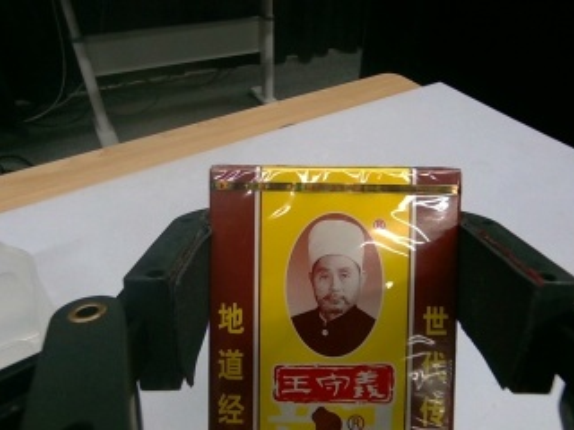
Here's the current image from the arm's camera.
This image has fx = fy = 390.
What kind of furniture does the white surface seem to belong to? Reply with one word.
Table
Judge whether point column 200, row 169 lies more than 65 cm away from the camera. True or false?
false
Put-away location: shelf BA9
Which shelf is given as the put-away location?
Shelf BA9
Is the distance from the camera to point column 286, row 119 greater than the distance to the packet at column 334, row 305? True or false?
true
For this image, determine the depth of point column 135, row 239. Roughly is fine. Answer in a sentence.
As far as I can tell, point column 135, row 239 is 32 cm from the camera.
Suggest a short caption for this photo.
Gripper around a boxed product
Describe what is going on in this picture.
Two dark gripper fingers are on either side of a shiny yellow and dark red box with Chinese writing and an oval portrait on its front. Beneath it is a white surface with a wooden strip along its far side. The background is dark, with a pale metal frame standing on the floor.
